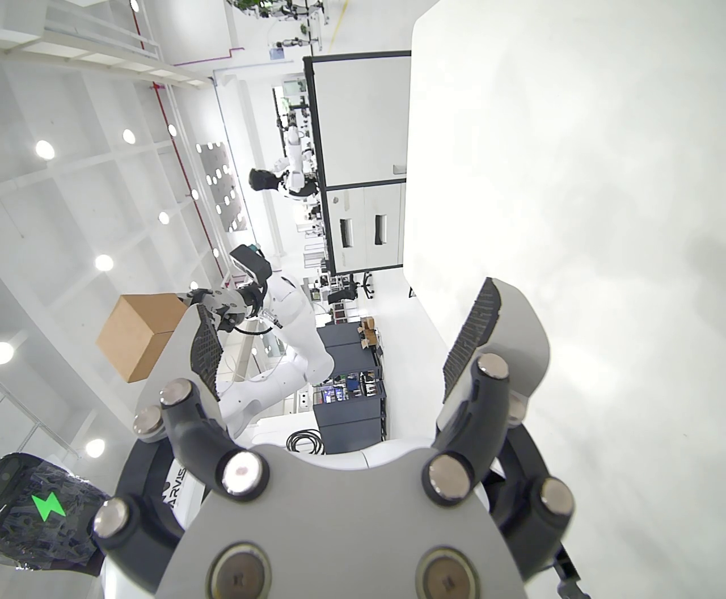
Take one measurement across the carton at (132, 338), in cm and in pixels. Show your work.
Real size ≈ 11.0 cm
Opposite edges: (115, 369), (158, 293)
Size in pixels = √((158 - 115)² + (369 - 293)²) = 87 px
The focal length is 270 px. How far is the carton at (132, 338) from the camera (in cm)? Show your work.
Depth = focal length · real size / size in pixels = 270 · 11.0 / 87 = 34.1 cm
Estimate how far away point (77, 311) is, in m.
3.144
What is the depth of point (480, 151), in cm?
37.6
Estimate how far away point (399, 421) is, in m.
3.667
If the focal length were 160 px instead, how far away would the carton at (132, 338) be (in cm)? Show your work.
Depth = focal length · real size / size in pixels = 160 · 11.0 / 87 = 20.2 cm
